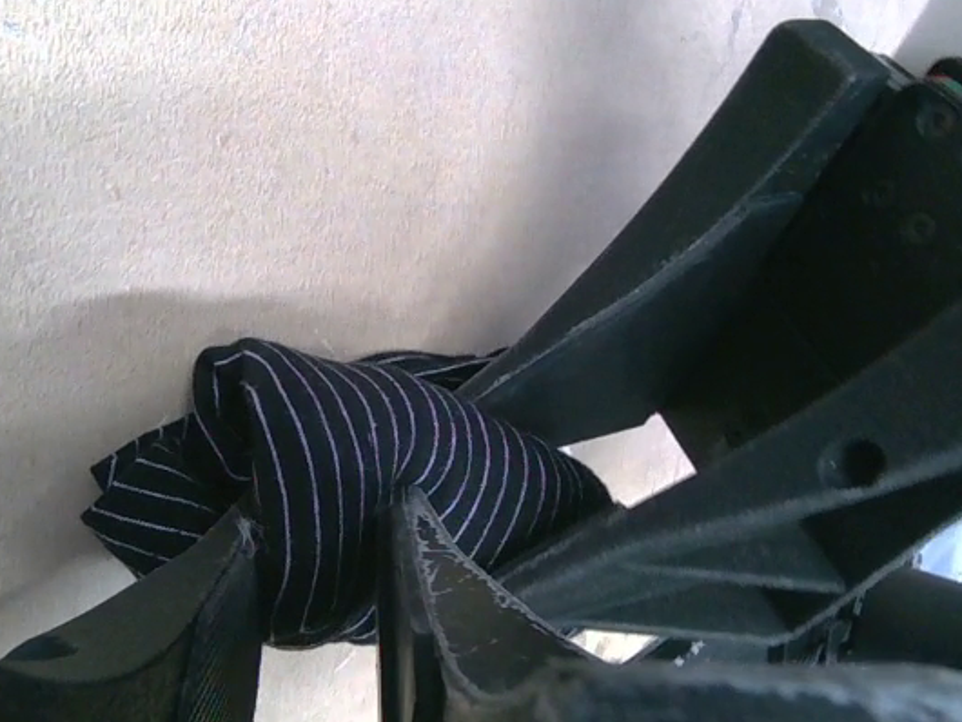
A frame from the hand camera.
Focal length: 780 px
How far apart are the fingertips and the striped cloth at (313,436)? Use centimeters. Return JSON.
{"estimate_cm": 1.8}
